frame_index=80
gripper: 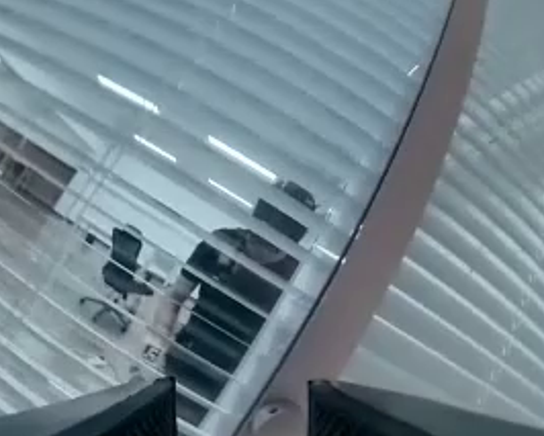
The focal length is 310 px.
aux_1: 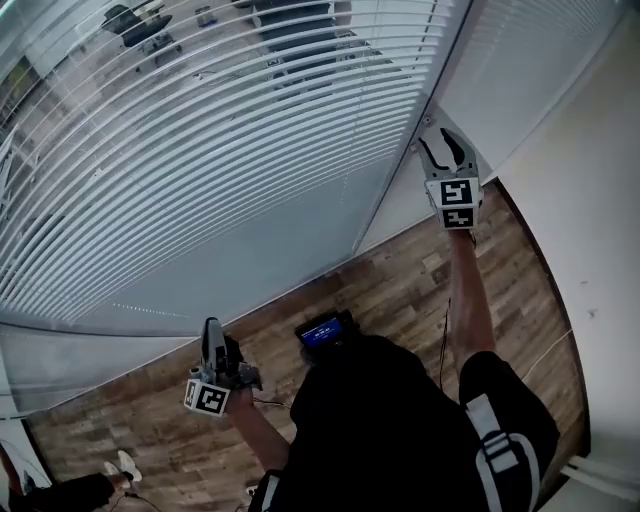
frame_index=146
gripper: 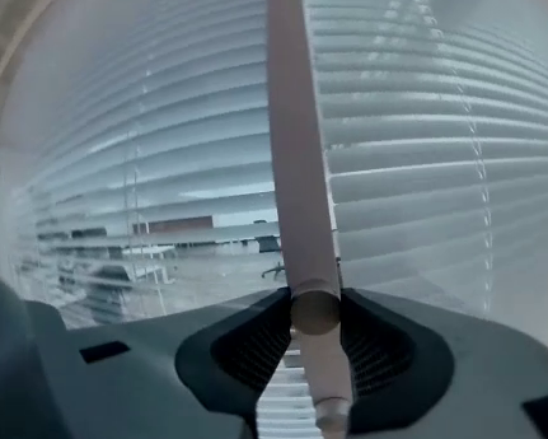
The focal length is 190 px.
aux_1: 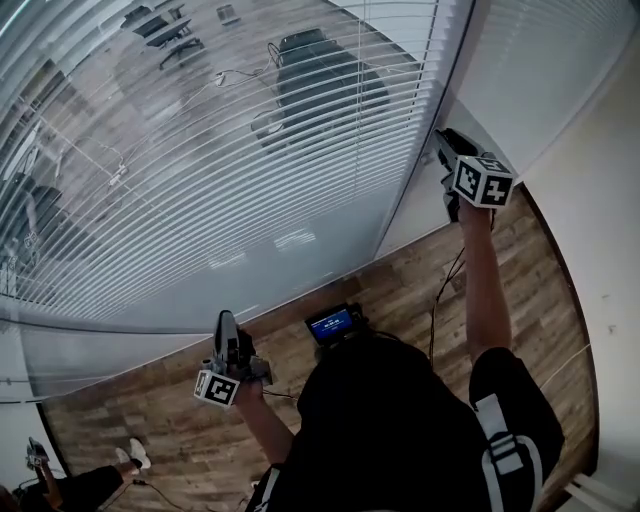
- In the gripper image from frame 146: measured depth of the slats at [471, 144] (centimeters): 10.8
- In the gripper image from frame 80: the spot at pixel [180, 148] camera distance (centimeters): 18.2
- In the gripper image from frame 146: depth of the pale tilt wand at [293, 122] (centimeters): 11.8
